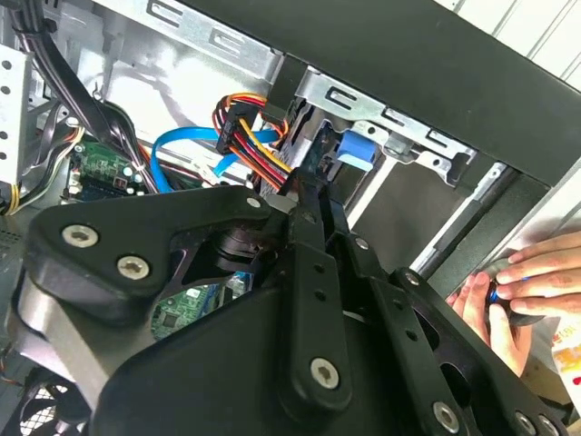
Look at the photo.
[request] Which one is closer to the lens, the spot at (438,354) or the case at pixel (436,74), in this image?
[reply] spot at (438,354)
